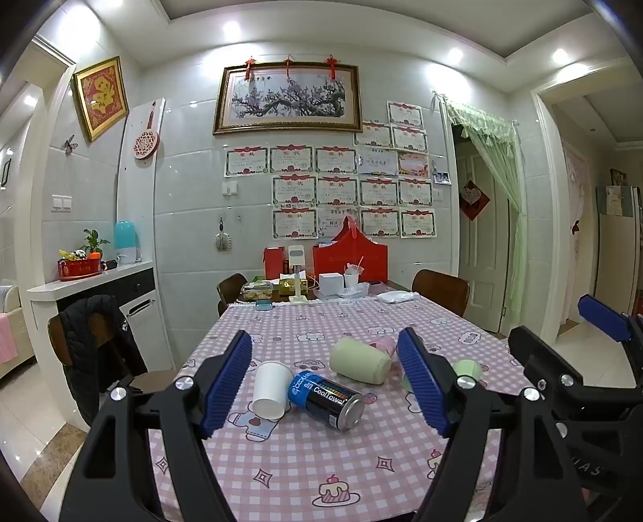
1. Guess how far the pink checked tablecloth @ x=306, y=462 is from the lens. In millimeters, please.
About 252 millimetres
2. Guess how far the pale green cup @ x=360, y=360 is from the lens. In millimeters, please.
About 430 millimetres
3. Guess how far the white paper cup @ x=270, y=390 is from the lens. In millimeters, please.
About 348 millimetres
